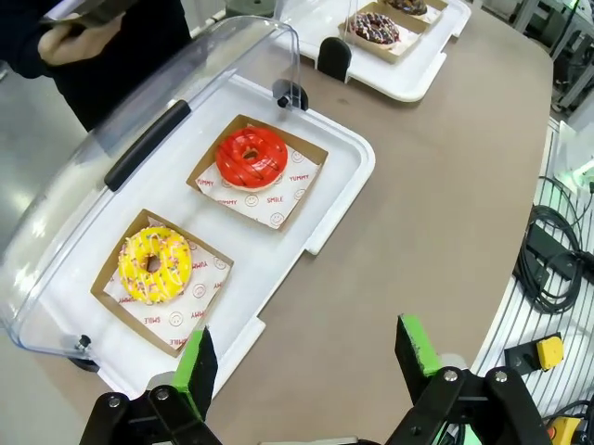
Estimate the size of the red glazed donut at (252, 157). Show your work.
True span ~ 8.9 cm
Edge pixels: (228, 181), (275, 134)
Span in the image = sqrt((275 - 228)**2 + (181 - 134)**2) = 66 px
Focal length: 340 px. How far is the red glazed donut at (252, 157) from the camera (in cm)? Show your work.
Distance from the camera = focal length * true span / span in the image = 340 * 8.9 / 66 = 45.8 cm
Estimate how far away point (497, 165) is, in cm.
47.9
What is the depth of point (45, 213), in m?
0.24
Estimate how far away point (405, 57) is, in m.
0.54
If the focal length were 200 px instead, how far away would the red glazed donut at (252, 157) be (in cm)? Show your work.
Distance from the camera = focal length * true span / span in the image = 200 * 8.9 / 66 = 27.0 cm
